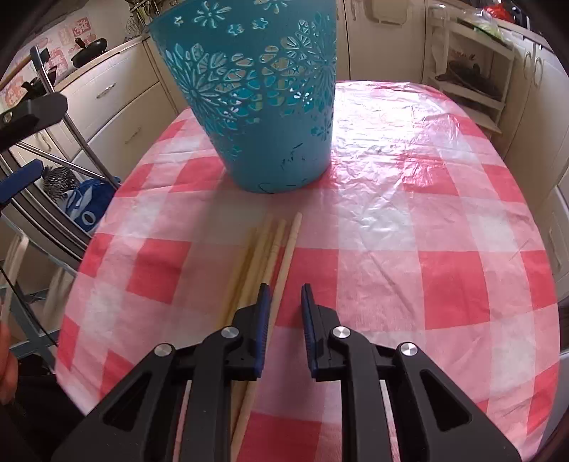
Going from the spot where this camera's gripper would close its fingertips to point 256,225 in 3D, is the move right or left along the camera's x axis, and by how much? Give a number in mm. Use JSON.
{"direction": "left", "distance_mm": 23}

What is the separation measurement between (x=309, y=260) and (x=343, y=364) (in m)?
0.083

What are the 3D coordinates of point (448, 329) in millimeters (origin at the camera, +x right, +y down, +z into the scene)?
(101, 57, 99)

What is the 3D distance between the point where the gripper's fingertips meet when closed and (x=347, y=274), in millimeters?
41

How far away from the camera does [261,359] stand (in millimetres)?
69

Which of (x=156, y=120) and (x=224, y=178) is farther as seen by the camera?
(x=156, y=120)

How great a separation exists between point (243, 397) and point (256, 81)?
0.584 feet

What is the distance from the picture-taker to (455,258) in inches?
4.80

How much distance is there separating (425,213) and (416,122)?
0.491 ft

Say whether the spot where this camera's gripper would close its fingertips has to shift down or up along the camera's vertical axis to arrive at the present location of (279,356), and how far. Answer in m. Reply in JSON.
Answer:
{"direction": "down", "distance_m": 0.032}

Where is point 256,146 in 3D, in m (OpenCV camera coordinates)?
(-0.020, -0.061, 0.138)

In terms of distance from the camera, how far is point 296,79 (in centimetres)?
10.1

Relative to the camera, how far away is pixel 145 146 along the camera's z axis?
3.384 feet

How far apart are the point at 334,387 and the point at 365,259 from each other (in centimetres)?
8.3

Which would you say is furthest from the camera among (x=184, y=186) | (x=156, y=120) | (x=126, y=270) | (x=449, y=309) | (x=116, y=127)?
(x=156, y=120)

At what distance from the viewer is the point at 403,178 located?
0.551 ft

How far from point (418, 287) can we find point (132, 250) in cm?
24.0

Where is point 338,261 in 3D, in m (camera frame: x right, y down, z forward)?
(0.034, 0.015, 0.141)

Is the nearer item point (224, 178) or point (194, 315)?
point (194, 315)

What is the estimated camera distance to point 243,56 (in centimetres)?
8.0

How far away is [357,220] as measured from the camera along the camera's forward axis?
15.5 centimetres

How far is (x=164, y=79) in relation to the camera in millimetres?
961

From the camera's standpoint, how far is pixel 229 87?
9.7 centimetres

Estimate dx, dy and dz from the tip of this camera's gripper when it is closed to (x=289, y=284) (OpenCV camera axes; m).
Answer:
(0.001, -0.007, 0.009)

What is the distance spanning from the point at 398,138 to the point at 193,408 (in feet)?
0.867

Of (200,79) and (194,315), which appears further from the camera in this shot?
(194,315)

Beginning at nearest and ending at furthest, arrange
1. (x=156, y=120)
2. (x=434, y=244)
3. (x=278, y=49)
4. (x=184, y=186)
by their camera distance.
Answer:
(x=278, y=49)
(x=434, y=244)
(x=184, y=186)
(x=156, y=120)
